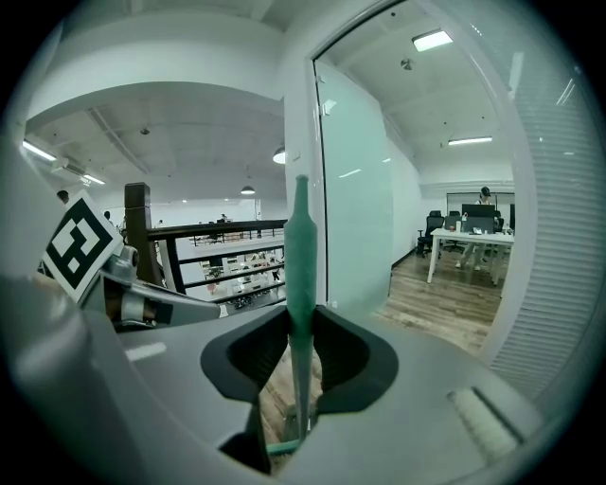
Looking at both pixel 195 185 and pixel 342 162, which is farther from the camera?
pixel 195 185

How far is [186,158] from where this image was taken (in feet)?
8.993

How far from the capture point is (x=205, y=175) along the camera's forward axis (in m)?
3.498

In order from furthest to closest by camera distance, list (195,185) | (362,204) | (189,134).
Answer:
1. (195,185)
2. (189,134)
3. (362,204)

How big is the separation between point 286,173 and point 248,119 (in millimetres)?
3005

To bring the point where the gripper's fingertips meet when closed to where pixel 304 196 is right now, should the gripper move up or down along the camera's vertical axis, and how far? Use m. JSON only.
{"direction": "up", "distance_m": 0.080}

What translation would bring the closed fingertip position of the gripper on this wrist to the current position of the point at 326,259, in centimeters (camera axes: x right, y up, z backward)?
(14.6, -8.9, -81.4)

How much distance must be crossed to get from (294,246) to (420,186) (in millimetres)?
5630

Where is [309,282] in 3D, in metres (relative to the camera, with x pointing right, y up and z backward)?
(0.003, -0.030, -0.093)

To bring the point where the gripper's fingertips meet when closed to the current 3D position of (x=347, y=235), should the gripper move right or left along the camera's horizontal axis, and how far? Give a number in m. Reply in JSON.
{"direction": "right", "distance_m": 0.315}

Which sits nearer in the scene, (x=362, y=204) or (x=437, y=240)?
(x=362, y=204)

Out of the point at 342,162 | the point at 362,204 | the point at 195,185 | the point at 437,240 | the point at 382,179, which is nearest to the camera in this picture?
the point at 342,162

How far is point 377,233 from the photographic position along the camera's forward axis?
1.207 m

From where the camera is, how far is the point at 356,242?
1057 mm

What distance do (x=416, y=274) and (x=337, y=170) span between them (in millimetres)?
2370

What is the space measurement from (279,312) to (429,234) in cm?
454.1

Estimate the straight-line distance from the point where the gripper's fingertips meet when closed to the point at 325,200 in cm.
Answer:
84.1

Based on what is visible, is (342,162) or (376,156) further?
(376,156)

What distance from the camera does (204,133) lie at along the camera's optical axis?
100.57 inches

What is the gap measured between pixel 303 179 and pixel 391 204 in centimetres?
155.1

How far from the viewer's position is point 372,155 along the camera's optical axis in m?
1.122

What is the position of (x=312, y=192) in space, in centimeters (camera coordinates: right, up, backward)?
(5.2, 28.5, -89.5)

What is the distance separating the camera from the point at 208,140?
2744mm

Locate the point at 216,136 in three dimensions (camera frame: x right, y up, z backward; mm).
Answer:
(-2172, 2466, -2768)

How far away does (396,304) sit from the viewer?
1.393 meters

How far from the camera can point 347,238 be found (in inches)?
39.48

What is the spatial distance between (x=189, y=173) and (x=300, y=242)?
15.958ft
